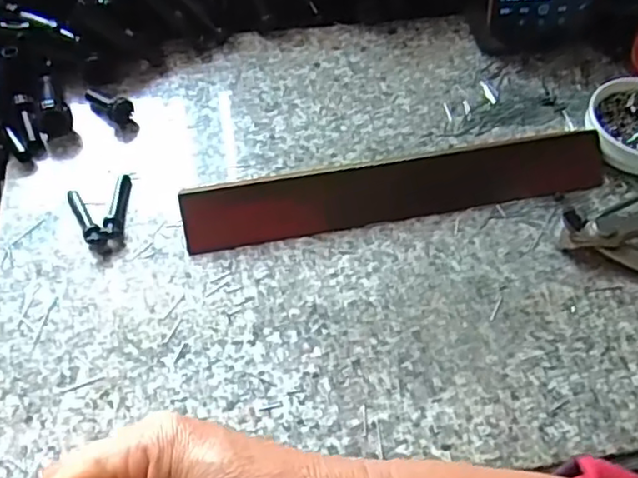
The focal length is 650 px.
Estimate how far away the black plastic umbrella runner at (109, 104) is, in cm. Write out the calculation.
Opposite edges: (84, 97), (134, 111)
True span ≈ 3.5 cm
Apparent span = √((134 − 84)² + (111 − 97)²) = 52 px
Distance = focal length × true span ÷ apparent span = 650 × 3.5 ÷ 52 = 43.8 cm
